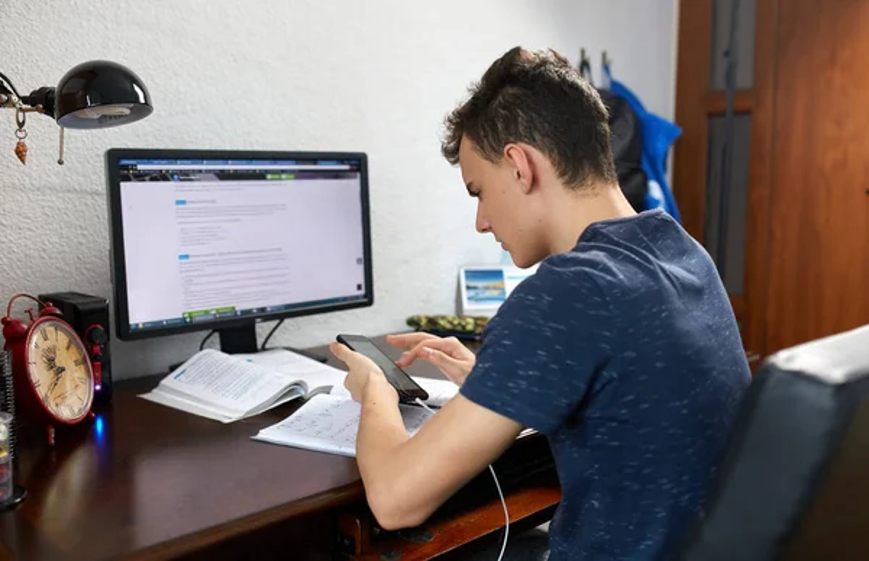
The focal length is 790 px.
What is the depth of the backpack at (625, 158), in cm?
245.9
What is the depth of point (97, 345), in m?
1.301
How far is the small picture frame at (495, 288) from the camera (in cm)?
210.0
